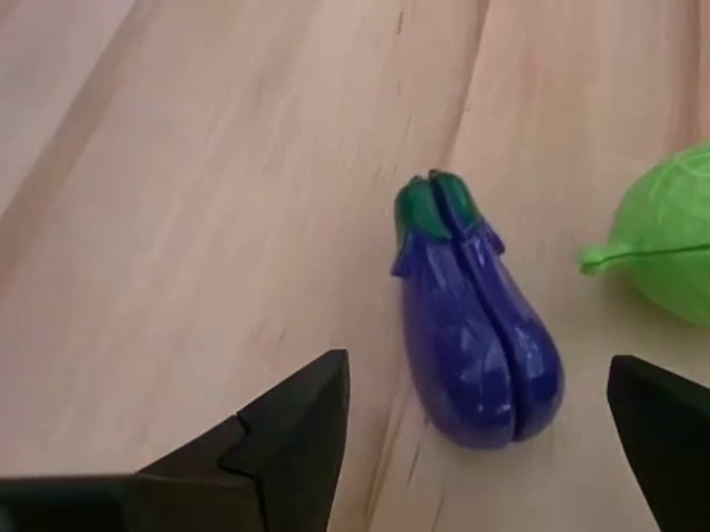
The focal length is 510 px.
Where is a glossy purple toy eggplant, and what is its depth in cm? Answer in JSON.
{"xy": [485, 360], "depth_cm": 11.1}
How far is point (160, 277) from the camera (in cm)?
15.5
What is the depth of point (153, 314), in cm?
15.1
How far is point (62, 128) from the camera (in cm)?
17.9
